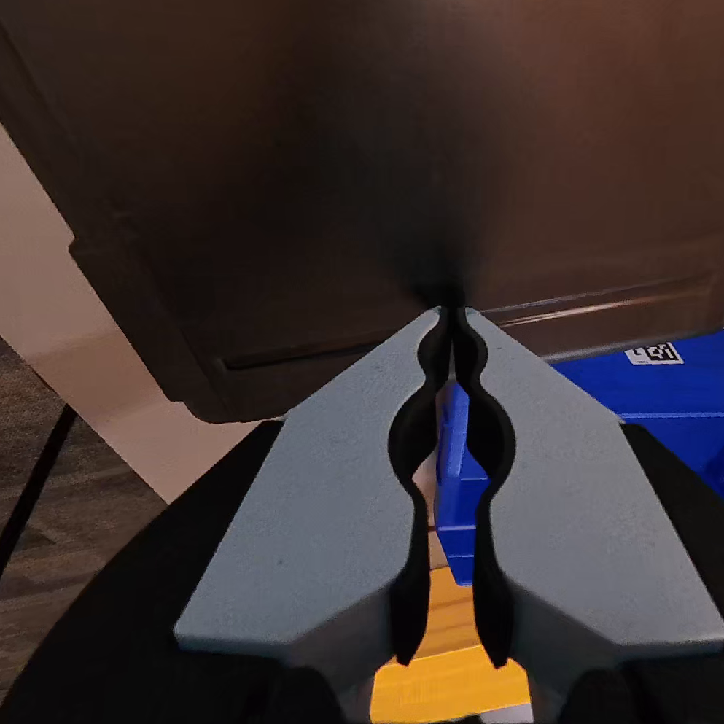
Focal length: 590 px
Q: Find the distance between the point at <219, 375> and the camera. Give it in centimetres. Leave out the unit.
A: 16.8
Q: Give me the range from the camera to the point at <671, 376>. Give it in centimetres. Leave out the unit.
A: 36.9
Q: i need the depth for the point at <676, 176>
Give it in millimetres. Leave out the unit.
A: 125
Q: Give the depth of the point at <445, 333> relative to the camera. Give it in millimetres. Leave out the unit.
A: 122
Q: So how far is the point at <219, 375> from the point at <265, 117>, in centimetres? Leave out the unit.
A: 7.3
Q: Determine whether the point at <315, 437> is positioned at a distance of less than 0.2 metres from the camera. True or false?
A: true
